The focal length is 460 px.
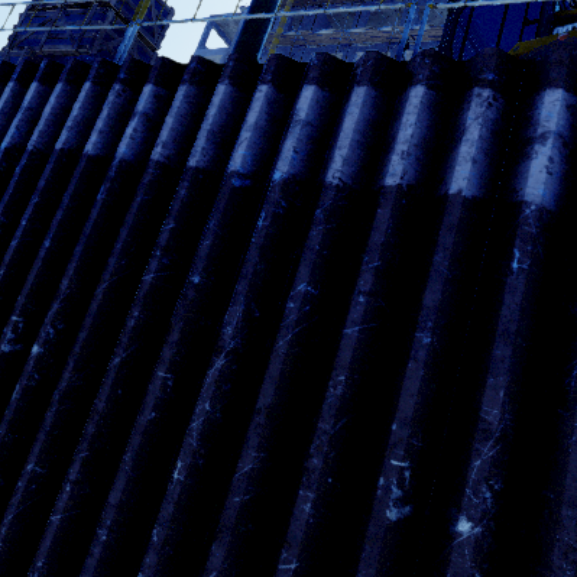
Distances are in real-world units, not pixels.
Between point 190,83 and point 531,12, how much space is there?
6504 millimetres

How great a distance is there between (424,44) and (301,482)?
115 feet

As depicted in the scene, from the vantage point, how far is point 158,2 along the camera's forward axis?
829 centimetres

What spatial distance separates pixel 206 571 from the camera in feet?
11.0

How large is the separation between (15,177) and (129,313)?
2.67 metres

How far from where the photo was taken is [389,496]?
2.89 m

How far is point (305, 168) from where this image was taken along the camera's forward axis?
12.8 feet

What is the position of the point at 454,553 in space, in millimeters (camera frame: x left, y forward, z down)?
(-950, 2658, 1480)

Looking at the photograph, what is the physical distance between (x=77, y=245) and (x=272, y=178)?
7.15 ft

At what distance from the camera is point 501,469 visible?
2.68m

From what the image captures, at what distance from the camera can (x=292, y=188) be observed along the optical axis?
3.87m

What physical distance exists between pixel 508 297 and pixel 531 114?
1369mm

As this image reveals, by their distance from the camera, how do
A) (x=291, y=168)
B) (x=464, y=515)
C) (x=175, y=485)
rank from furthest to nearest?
1. (x=291, y=168)
2. (x=175, y=485)
3. (x=464, y=515)

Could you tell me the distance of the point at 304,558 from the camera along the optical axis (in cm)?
309

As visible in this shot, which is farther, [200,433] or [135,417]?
[135,417]

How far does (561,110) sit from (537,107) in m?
0.17

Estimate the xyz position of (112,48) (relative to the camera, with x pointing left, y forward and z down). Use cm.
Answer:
(291, 778, -404)

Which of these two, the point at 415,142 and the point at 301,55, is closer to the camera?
the point at 415,142

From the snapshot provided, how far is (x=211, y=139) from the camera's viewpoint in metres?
4.41

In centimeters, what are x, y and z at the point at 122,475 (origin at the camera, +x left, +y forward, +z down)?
(125, 386, 141)

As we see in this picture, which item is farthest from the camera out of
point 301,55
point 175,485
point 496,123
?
point 301,55

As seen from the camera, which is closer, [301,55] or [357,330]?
[357,330]

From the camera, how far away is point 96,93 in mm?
5485
